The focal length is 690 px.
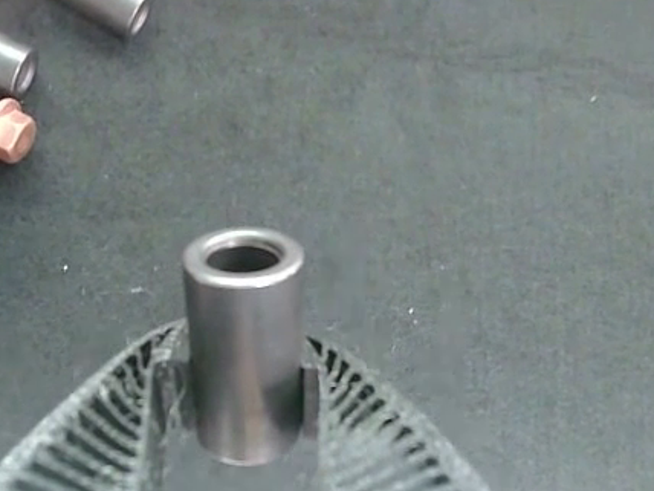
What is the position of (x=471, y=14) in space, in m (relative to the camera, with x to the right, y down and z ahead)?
(0.058, -0.093, 0.283)

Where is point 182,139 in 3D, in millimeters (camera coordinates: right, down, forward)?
(-50, -36, 234)

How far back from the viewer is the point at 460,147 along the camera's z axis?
0.875 feet

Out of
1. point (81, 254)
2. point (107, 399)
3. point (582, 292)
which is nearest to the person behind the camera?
point (107, 399)

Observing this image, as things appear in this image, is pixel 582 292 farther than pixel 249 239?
Yes

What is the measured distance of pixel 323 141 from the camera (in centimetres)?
25.0

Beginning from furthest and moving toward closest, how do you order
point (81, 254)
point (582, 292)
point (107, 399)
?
1. point (582, 292)
2. point (81, 254)
3. point (107, 399)

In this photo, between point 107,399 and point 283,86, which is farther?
point 283,86

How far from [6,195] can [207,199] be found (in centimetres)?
6.3

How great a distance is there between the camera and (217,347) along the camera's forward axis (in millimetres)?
114

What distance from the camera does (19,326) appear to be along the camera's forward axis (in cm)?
20.5

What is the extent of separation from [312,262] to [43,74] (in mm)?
110

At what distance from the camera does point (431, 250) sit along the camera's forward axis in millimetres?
253

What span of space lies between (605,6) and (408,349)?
17.8cm

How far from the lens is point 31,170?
0.711 feet

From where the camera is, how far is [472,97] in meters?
0.274

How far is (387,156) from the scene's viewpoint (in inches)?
10.10

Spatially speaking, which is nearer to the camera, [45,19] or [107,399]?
[107,399]

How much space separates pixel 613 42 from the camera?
30.2 centimetres

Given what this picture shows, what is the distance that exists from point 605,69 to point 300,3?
0.435ft

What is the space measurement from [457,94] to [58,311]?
0.550ft

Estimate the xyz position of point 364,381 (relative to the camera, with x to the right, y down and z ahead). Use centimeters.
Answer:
(0.6, 2.3, 11.5)

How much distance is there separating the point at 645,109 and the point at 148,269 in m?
0.216
